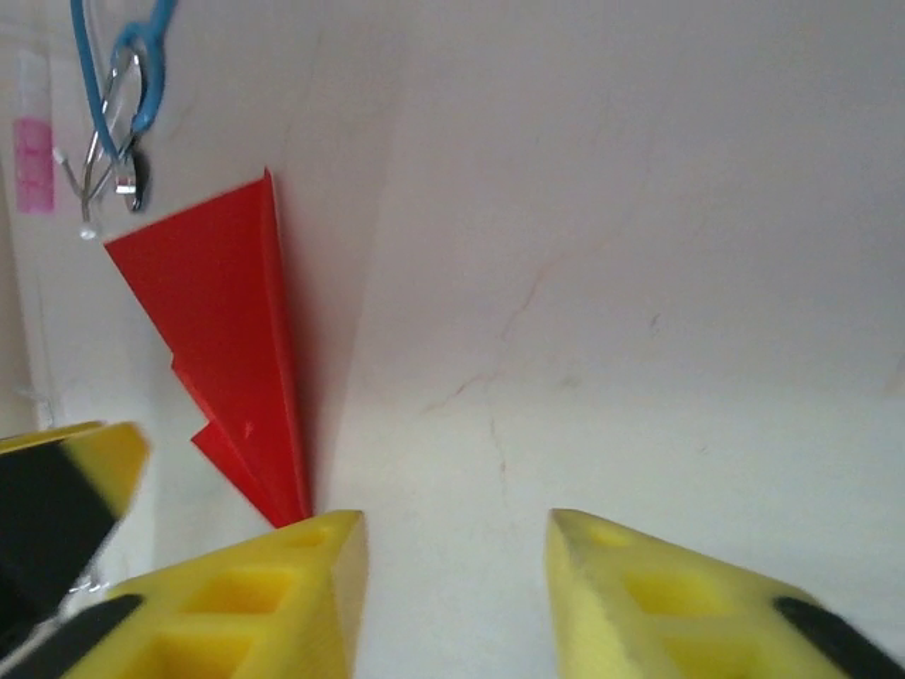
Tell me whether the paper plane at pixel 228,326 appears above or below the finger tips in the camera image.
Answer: above
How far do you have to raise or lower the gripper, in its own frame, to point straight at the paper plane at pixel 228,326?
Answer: down 0.044 m
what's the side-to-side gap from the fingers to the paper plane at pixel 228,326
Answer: left 0.112 m
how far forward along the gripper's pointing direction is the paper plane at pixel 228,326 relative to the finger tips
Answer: 0.176 m
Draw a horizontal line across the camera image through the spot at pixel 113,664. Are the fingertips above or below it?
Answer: above
